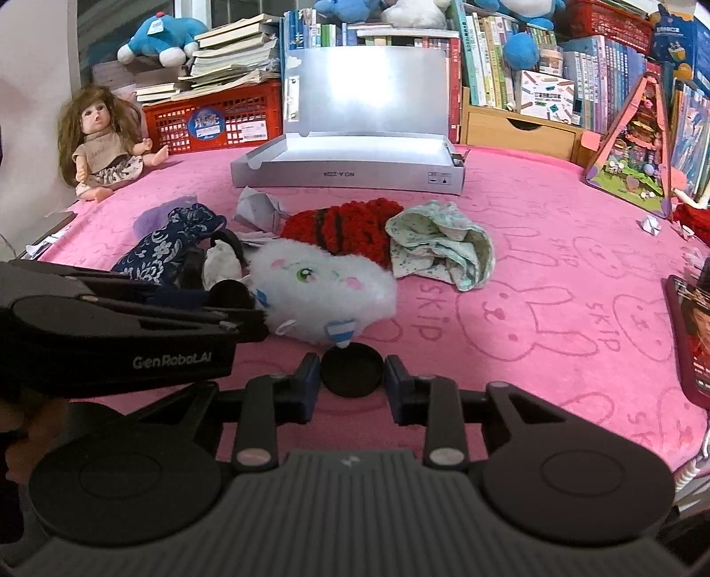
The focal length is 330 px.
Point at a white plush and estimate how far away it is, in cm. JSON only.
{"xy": [316, 297], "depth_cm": 17.1}
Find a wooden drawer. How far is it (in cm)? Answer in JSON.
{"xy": [496, 129], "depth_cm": 55.5}
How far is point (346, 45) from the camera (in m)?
0.540
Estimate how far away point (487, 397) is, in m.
0.084
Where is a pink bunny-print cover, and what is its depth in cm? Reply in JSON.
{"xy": [568, 321], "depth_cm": 19.8}
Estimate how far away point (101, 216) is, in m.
0.391
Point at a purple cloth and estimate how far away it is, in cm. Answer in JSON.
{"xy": [154, 219], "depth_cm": 28.3}
